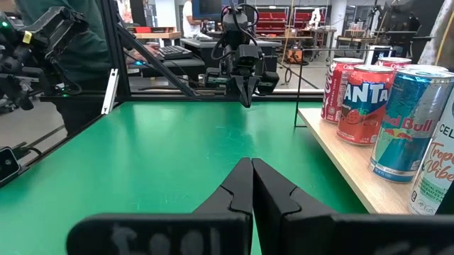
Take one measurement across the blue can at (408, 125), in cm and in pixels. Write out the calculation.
Actual span ≈ 14.5 cm
Endpoints: (390, 181), (427, 70)
Span in the image = √((427 - 390)² + (181 - 70)²) = 117 px
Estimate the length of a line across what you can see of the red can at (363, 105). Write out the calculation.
Actual span ≈ 12.9 cm
Endpoints: (355, 144), (373, 65)
Span in the image = √((373 - 355)² + (144 - 65)²) = 81 px
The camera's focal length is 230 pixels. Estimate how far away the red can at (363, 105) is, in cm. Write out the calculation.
Distance from the camera = focal length · actual span / span in the image = 230 · 12.9 / 81 = 36.6 cm
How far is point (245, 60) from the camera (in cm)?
53.3
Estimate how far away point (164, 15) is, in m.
3.587
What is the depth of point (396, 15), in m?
3.616
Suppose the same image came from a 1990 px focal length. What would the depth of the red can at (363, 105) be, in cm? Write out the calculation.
Distance from the camera = focal length · actual span / span in the image = 1990 · 12.9 / 81 = 316.9 cm
